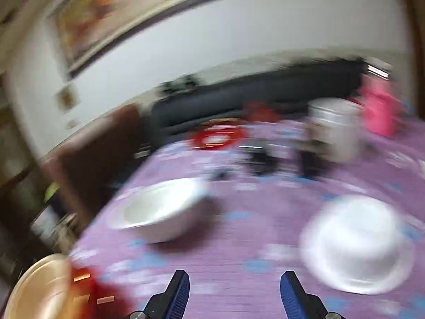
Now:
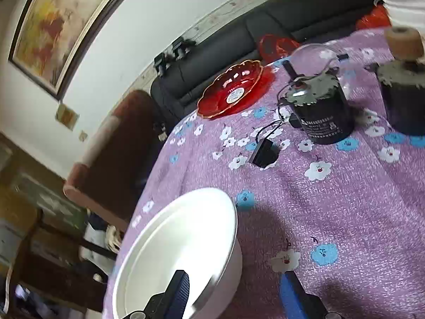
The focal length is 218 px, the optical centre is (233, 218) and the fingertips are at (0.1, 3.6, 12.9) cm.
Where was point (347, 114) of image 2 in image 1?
[274, 163]
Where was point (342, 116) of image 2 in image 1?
[270, 163]
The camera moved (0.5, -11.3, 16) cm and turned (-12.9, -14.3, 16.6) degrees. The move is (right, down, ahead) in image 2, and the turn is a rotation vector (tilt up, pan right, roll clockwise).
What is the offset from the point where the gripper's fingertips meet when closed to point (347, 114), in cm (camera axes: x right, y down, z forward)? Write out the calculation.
In image 1: (274, 163)
Lens distortion: too large to triangulate
Estimated depth ≈ 17.2 cm
Right of the camera ≈ 11.1 cm
Down from the camera ≈ -10.1 cm
From the fingertips = (right, down, depth) - fingertips = (11.1, -10.1, 17.2) - (0.1, 3.6, 12.9) = (11.0, -13.7, 4.3) cm
Between the fingers? no
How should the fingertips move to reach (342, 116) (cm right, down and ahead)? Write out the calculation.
In image 1: (270, 163)
Lens distortion: too large to triangulate
Estimated depth ≈ 17.0 cm
Right of the camera ≈ 10.3 cm
Down from the camera ≈ -9.6 cm
From the fingertips = (right, down, depth) - fingertips = (10.3, -9.6, 17.0) - (0.1, 3.6, 12.9) = (10.2, -13.2, 4.1) cm
Between the fingers? no
